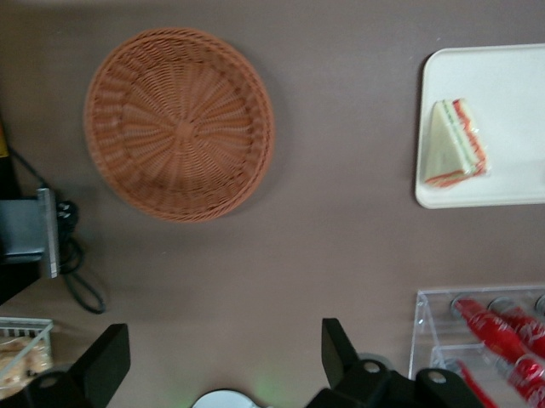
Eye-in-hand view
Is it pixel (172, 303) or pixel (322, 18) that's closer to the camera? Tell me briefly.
Pixel (322, 18) is closest.
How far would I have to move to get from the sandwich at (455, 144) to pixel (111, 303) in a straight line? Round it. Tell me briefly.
I'd say 27 inches.
